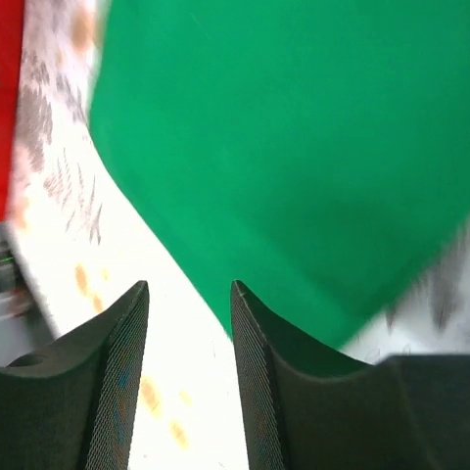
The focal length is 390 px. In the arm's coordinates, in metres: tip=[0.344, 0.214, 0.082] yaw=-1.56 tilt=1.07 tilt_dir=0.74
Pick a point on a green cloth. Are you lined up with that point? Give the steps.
Green cloth: at (302, 146)
Where the gripper would land, going straight down: (291, 265)
Error right in the image ≈ 0.005 m
Error up in the image ≈ 0.057 m
Image right, in the arm's axes = (cos(yaw), sin(yaw)) = (cos(-1.56), sin(-1.56)) = (0.011, -1.000)
Image up, in the arm's axes = (-sin(yaw), cos(yaw)) = (1.000, 0.011)
Move = error right × image right + error up × image up = 0.005 × (0.011, -1.000) + 0.057 × (1.000, 0.011) = (0.057, -0.004) m
Goal = tip + move = (0.344, 0.214) + (0.057, -0.004) = (0.401, 0.210) m
Distance to move = √(0.057² + (-0.004)²) = 0.057 m
Lined up (within 0.02 m)? 0.057 ≥ 0.02, so no
